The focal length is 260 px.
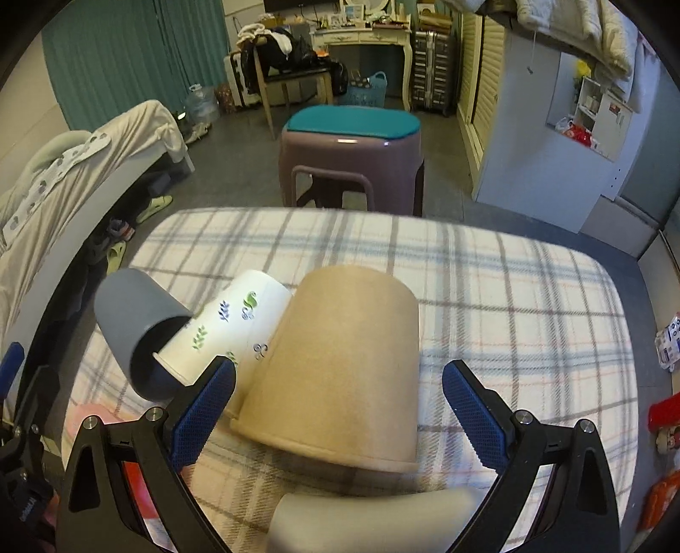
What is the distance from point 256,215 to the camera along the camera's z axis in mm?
266

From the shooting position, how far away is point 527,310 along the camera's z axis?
177 millimetres

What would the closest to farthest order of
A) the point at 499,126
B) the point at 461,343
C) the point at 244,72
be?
the point at 461,343
the point at 499,126
the point at 244,72

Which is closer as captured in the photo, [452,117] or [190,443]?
[190,443]

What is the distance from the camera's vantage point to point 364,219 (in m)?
0.244

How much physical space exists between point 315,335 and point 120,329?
0.132 m

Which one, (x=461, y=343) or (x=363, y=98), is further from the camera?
(x=363, y=98)

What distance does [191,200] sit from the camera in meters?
1.200

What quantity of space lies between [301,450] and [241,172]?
58.98 inches

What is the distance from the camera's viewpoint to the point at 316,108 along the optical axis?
1.864ft

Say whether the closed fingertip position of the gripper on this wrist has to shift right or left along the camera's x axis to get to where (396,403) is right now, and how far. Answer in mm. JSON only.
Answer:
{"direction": "right", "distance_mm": 23}

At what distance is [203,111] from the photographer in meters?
1.878

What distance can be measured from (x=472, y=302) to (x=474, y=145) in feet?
4.472

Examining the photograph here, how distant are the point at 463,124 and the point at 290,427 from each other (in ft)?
6.171

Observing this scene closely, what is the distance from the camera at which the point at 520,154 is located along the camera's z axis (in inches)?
28.63

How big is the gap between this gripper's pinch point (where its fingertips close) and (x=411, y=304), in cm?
4.6

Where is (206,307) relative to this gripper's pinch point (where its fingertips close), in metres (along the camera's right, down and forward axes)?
(-0.079, -0.024, 0.009)

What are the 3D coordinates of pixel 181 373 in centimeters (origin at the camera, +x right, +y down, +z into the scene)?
(-7.7, 4.2, 10.5)

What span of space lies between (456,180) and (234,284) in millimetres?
1273

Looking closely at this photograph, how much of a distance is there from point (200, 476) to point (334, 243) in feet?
0.725

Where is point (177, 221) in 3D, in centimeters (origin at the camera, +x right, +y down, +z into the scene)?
(-20.9, -8.2, 28.4)

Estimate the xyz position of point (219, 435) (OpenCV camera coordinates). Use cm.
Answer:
(-8.4, 10.4, 14.7)

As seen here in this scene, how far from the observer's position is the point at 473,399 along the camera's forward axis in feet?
0.259

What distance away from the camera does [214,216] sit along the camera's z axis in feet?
0.908

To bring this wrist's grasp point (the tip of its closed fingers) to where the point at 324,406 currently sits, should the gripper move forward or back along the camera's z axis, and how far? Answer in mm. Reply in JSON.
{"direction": "back", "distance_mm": 35}

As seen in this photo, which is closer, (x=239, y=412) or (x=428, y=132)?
(x=239, y=412)

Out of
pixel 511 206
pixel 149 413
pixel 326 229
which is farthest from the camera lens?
pixel 511 206
